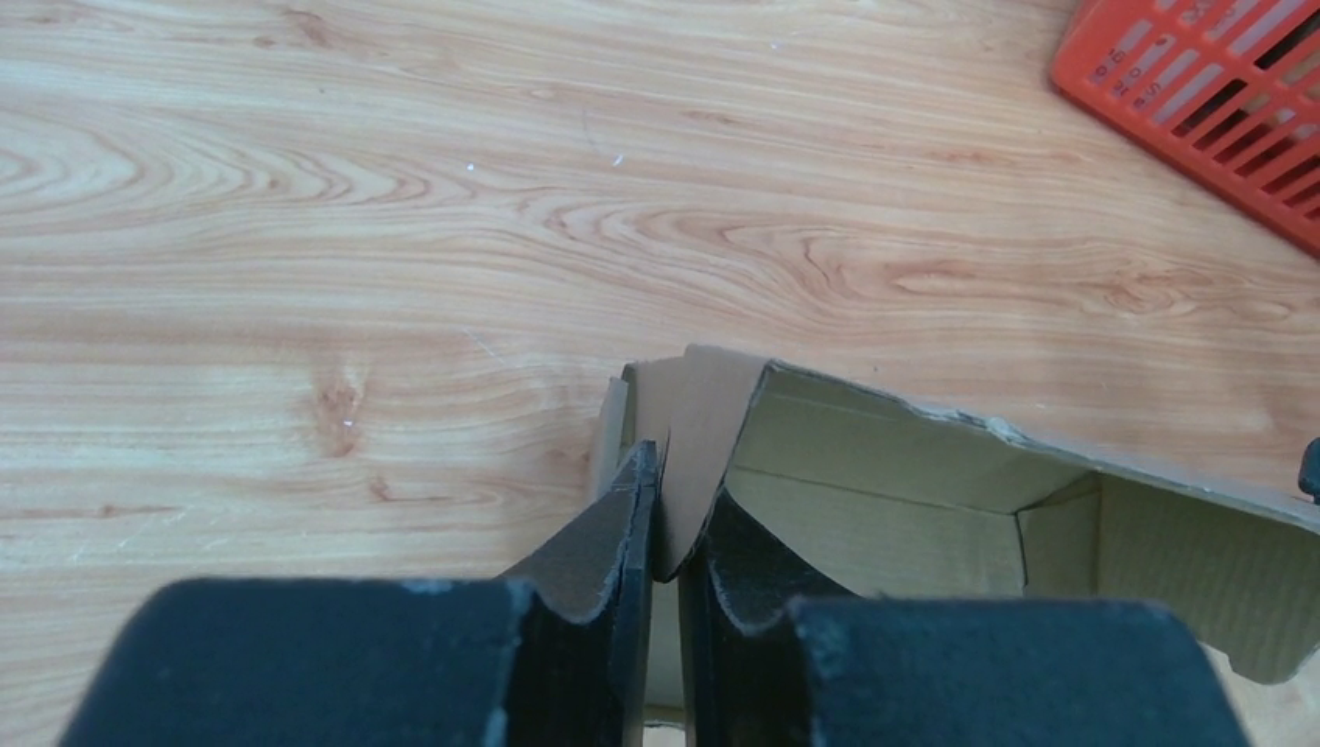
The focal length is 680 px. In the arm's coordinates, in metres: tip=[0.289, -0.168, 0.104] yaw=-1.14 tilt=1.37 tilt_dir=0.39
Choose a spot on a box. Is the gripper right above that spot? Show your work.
Box: pixel (889, 537)
Spot straight below the gripper: (665, 458)
Offset right in the picture ~ 0.108 m
Offset up in the picture ~ 0.011 m, ignoring height (the point only appears below the landing spot because of the viewpoint)
Picture right, in the arm's axes = (cos(yaw), sin(yaw)) = (cos(-1.14), sin(-1.14)) = (0.418, -0.909)
Picture up, in the arm's axes = (-sin(yaw), cos(yaw)) = (0.909, 0.418)
Move = offset right * picture right + offset up * picture up = 0.108 * (0.418, -0.909) + 0.011 * (0.909, 0.418) = (0.055, -0.094) m
Target = tip + move = (0.289, -0.168) + (0.055, -0.094) = (0.344, -0.262) m
Distance to move = sqrt(0.055**2 + (-0.094)**2) = 0.109 m
Lined up (within 0.02 m)? 0.109 >= 0.02, so no
